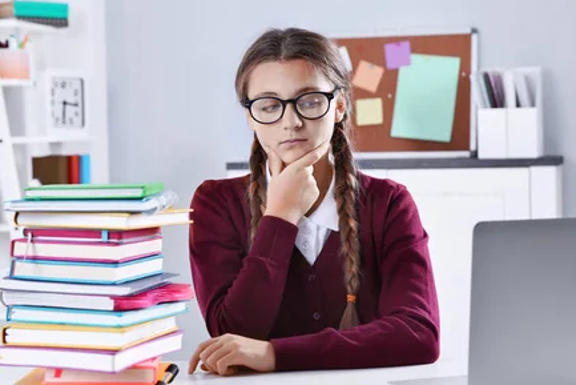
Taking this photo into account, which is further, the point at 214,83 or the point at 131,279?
the point at 214,83

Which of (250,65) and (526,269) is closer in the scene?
(526,269)

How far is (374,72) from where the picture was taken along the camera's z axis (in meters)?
4.01

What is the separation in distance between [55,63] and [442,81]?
1.50 meters

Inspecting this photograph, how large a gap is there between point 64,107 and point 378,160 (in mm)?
1194

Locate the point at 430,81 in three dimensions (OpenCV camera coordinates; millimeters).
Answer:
(542, -420, 3937)

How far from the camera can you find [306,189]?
6.03 feet

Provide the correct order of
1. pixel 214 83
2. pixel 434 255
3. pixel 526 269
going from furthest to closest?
pixel 214 83, pixel 434 255, pixel 526 269

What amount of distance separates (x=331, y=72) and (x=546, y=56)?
219cm

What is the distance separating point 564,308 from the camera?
3.96 feet

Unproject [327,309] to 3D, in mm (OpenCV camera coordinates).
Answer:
(73, 213, 1889)

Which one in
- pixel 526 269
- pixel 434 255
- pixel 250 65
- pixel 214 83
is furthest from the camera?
pixel 214 83

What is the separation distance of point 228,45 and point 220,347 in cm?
281

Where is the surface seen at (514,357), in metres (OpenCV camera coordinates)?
(0.26, 0.19, 1.20)

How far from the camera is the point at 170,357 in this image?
3.86 metres

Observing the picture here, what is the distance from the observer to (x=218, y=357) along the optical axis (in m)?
1.50

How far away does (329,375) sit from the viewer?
1497 millimetres

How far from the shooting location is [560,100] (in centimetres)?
385

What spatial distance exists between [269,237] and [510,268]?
665 mm

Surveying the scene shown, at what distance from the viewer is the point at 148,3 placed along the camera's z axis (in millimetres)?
4268

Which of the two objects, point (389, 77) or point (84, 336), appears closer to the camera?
point (84, 336)

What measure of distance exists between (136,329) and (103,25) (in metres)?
3.17

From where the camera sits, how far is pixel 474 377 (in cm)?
120
